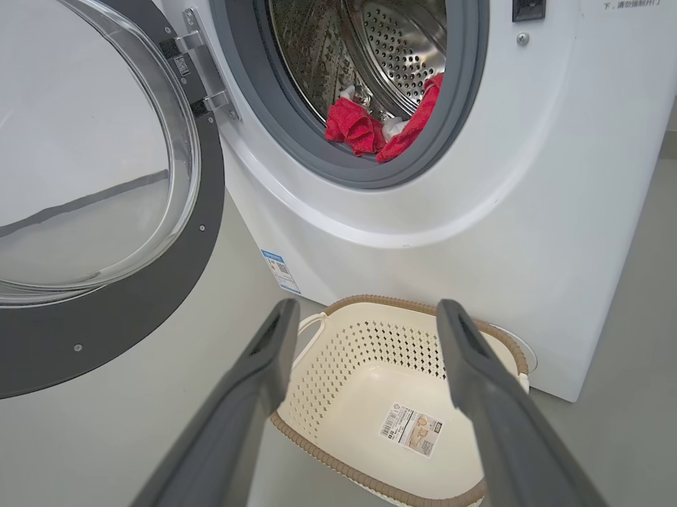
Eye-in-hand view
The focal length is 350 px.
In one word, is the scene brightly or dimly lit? Brightly
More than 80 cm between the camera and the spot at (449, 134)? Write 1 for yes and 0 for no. 0
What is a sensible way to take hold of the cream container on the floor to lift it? Grip it by its rim or handles
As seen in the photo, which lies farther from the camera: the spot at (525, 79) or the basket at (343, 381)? basket at (343, 381)
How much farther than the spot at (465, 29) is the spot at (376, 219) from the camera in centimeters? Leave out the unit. 20.5
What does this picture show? Two dark gripper fingers reach over a cream basket on a grey floor, in front of an open white front-loading washing machine with red and white fabric inside.
